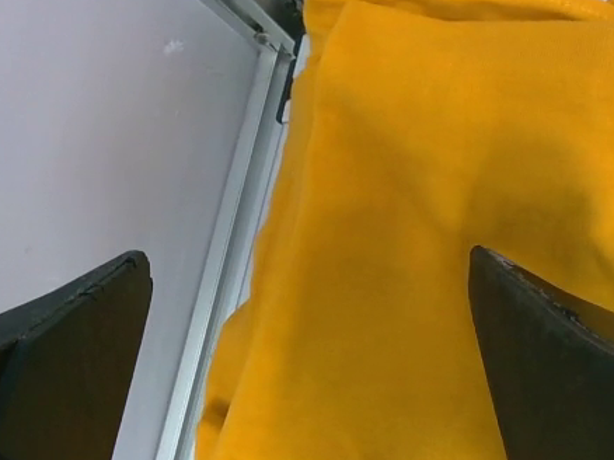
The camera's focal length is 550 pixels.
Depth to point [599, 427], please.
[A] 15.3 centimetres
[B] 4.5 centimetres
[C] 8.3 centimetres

[C] 8.3 centimetres

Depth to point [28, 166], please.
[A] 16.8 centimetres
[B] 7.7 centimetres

[A] 16.8 centimetres

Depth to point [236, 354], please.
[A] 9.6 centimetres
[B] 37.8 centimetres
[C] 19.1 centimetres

[C] 19.1 centimetres

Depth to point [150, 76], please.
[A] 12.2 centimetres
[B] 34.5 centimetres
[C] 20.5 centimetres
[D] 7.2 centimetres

[C] 20.5 centimetres

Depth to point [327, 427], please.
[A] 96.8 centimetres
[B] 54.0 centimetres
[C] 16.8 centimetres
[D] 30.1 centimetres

[C] 16.8 centimetres

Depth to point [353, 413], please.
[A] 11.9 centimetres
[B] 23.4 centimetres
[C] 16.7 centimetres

[C] 16.7 centimetres

